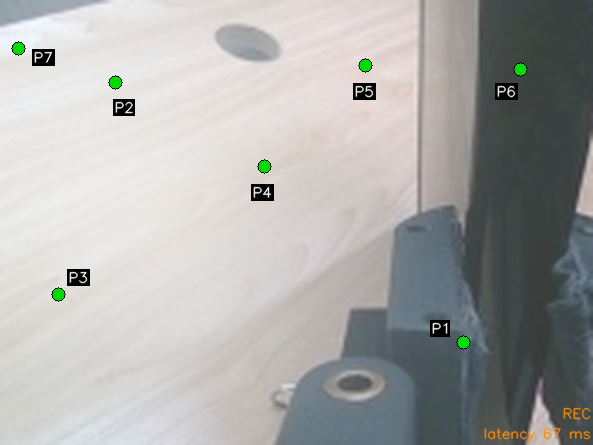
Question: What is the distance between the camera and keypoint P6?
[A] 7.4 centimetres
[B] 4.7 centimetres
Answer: A

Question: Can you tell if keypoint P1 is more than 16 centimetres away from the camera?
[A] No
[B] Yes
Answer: A

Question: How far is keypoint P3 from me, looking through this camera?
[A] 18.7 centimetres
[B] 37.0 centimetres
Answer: B

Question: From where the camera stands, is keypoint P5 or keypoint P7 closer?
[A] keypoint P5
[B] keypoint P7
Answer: B

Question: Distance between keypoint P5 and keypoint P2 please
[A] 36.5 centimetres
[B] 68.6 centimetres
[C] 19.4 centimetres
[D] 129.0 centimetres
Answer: C

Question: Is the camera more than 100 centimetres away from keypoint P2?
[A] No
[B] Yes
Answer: A

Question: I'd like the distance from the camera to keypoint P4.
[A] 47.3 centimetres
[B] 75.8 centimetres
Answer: A

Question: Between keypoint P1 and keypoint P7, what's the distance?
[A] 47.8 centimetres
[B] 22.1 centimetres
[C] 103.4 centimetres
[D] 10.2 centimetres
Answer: A

